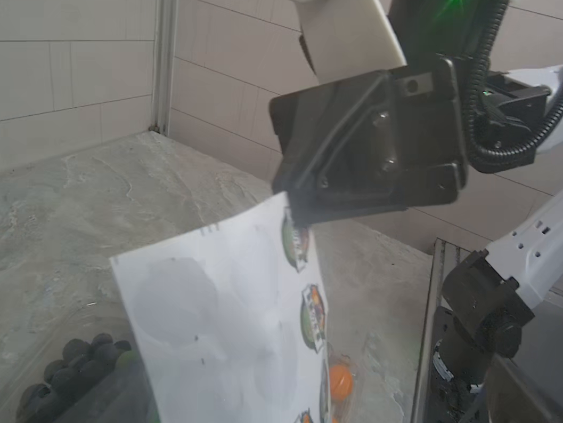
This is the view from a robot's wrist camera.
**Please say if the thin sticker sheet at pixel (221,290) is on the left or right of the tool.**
left

